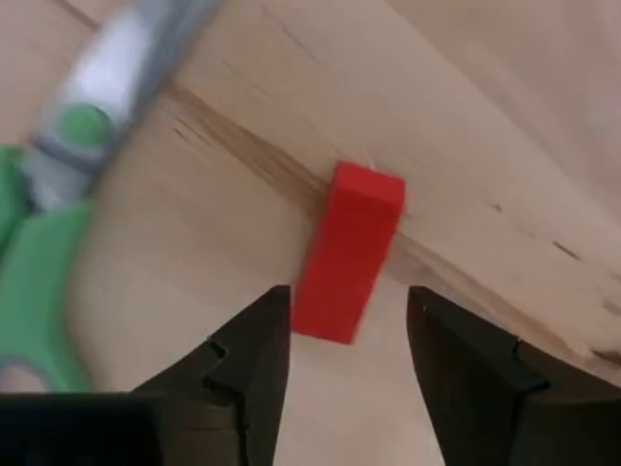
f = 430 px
alignment offset from the gripper axis to the green-handled scissors:
0.08m to the left; 0.02m up
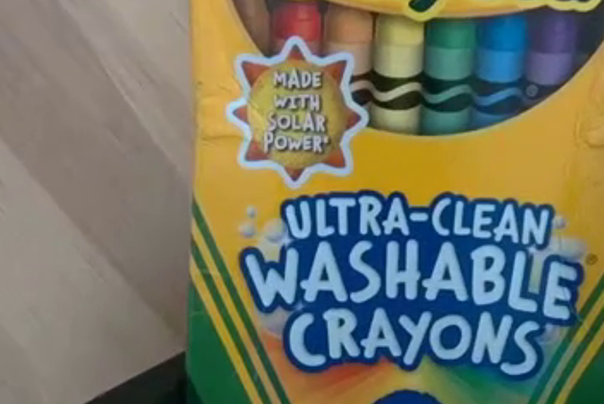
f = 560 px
alignment offset from the gripper axis to the yellow-green crayon box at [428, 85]:
0.00m to the right; 0.05m up
